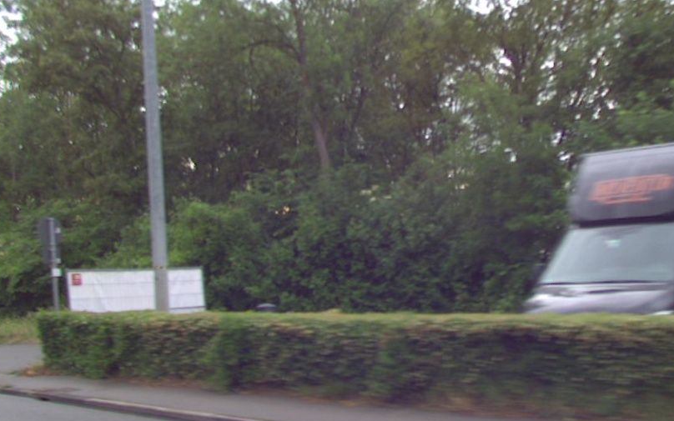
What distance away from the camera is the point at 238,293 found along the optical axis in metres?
28.7

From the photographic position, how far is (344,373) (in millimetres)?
10436

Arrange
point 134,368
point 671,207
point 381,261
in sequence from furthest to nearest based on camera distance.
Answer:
1. point 381,261
2. point 134,368
3. point 671,207

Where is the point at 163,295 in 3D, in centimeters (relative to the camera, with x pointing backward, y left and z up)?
(-1729, 356, -172)

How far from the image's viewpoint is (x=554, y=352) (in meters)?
8.56

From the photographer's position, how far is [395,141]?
32.6m

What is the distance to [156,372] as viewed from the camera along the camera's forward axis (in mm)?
13316

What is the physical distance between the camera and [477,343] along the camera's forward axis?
910 cm

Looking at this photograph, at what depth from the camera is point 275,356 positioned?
1126cm

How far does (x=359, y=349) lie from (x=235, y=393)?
7.55 ft

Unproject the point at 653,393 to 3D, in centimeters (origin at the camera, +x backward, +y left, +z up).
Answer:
(-773, -304, -170)

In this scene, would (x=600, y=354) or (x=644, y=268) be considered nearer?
(x=600, y=354)

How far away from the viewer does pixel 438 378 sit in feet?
30.9

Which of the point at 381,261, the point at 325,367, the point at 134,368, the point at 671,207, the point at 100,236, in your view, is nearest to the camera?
the point at 671,207

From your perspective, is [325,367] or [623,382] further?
[325,367]

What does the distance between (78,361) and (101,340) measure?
92 cm

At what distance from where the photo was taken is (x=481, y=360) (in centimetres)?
894

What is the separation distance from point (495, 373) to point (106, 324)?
788 centimetres

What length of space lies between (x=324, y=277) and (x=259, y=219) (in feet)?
12.7

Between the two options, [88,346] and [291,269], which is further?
[291,269]

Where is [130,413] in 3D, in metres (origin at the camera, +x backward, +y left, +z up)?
(-10.91, 2.72, -2.60)

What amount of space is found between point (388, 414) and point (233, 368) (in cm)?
329

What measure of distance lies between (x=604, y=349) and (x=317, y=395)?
158 inches
